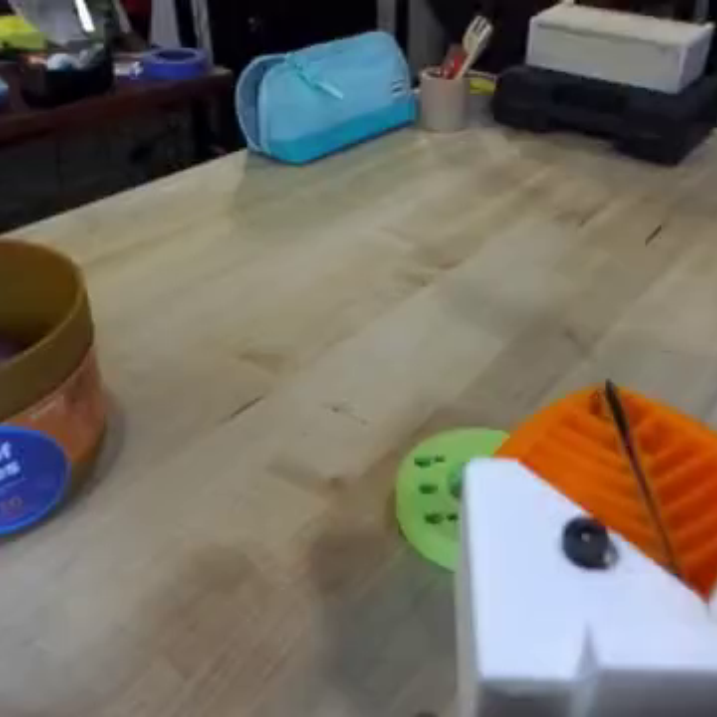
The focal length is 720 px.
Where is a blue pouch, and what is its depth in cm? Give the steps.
Pixel: (321, 96)
Edge pixels: (313, 46), (336, 149)
Size in pixels = sqrt((336 - 313)^2 + (149 - 46)^2) = 106 px
True size ≈ 10.7 cm
Depth = focal length * true size / size in pixels = 720 * 10.7 / 106 = 72.7 cm
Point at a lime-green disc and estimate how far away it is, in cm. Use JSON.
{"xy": [431, 471], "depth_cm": 38.1}
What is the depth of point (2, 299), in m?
0.409
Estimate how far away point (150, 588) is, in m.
0.339
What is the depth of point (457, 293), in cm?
56.5
